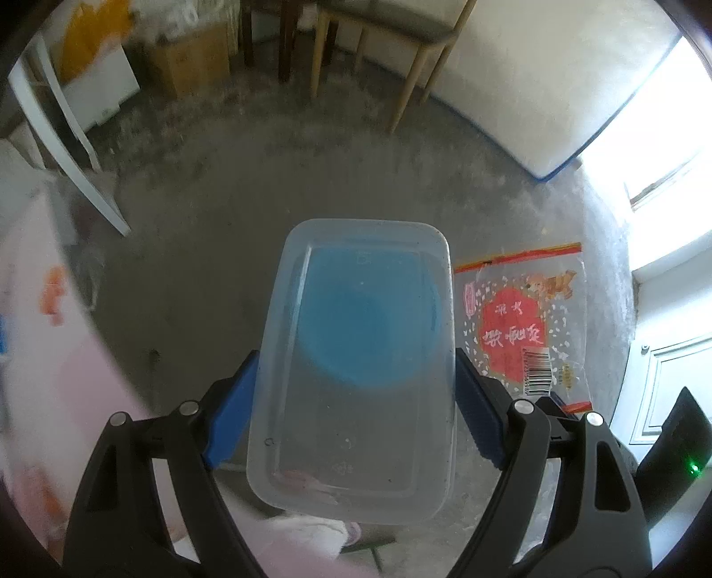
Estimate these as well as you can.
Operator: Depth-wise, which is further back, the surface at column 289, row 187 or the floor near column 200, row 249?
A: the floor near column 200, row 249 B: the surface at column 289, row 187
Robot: B
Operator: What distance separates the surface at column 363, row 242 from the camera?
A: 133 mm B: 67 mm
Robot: A
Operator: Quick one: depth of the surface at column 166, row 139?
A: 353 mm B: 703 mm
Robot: B
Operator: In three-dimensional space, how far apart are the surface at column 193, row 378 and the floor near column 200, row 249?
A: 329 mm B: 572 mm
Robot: A
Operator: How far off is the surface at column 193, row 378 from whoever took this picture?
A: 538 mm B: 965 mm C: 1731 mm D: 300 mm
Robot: A
